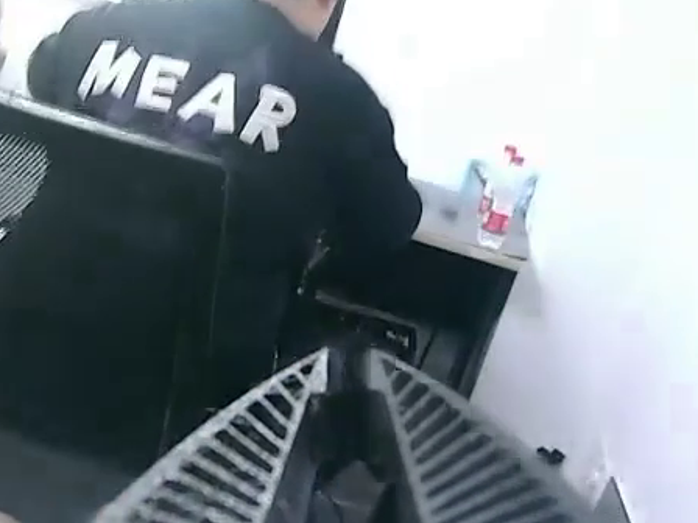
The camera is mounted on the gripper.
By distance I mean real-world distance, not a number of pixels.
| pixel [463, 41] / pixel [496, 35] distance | 0.09 metres |
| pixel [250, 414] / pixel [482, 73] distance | 1.94 metres |
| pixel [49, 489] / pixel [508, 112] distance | 1.69 metres |
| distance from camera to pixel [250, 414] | 0.11 metres |
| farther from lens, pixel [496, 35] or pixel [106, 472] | pixel [496, 35] |
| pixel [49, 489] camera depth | 0.48 metres |
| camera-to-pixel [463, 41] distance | 1.93 metres |
